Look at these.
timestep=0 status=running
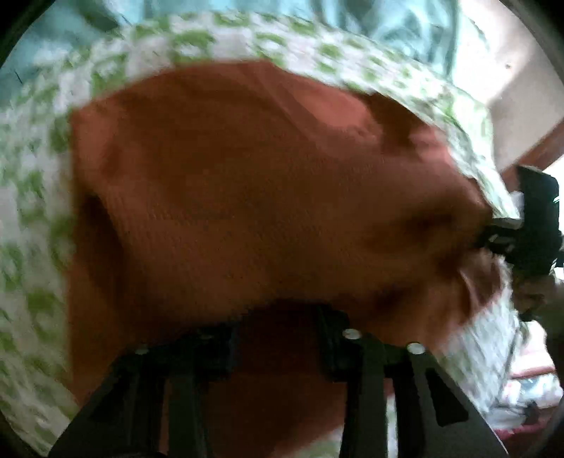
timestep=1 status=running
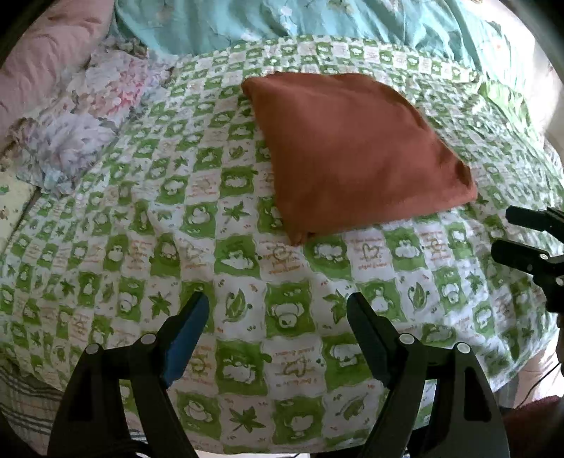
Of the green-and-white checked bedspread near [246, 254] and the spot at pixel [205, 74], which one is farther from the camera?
The spot at pixel [205, 74] is the farther one.
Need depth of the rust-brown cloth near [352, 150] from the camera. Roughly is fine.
Maybe 19 cm.
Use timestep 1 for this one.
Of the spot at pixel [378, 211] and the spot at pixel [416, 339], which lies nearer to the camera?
The spot at pixel [416, 339].
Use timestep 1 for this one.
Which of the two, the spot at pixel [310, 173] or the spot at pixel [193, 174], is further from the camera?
The spot at pixel [193, 174] is farther.
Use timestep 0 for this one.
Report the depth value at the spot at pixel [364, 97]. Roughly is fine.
I'd say 23 cm.
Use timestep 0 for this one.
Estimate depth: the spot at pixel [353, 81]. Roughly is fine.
Roughly 23 cm.
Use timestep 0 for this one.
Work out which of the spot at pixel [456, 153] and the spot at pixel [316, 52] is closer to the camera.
The spot at pixel [316, 52] is closest.
